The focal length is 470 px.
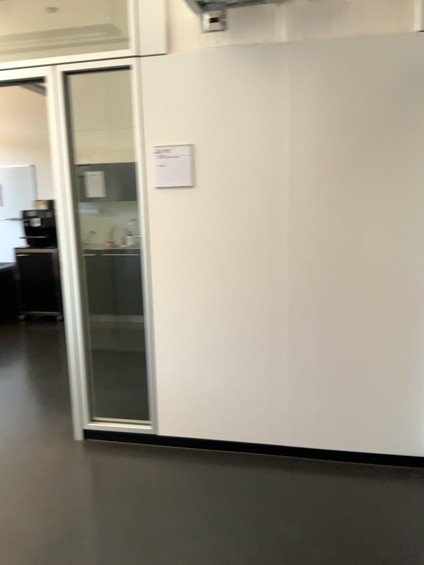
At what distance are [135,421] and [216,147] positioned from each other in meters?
1.65

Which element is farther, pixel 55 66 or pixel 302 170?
pixel 55 66

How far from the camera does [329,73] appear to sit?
2248mm

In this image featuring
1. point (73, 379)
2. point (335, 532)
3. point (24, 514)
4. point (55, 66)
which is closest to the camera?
point (335, 532)

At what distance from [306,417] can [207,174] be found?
1.40m

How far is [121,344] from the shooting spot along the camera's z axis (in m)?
4.73

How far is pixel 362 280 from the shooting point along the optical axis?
93.8 inches

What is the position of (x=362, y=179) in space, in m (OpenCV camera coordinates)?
(0.72, -0.50, 2.30)

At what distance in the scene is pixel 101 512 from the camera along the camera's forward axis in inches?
86.6

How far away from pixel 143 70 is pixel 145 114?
0.72 feet

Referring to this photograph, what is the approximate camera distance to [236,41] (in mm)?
2318

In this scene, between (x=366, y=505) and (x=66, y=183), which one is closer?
(x=366, y=505)

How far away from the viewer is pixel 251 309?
99.5 inches

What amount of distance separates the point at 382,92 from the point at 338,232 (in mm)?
672

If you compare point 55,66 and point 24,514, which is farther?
point 55,66

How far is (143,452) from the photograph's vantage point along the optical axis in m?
2.70

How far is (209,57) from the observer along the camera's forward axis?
7.71ft

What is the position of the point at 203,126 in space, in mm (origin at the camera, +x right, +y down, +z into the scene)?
(-49, -788, 2410)

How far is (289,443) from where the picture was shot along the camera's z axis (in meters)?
2.62

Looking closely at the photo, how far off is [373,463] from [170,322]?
4.32 ft

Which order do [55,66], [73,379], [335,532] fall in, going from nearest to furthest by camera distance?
[335,532], [55,66], [73,379]

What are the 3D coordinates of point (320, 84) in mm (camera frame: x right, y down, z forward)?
(513, -942, 2266)

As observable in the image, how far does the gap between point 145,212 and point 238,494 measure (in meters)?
1.50
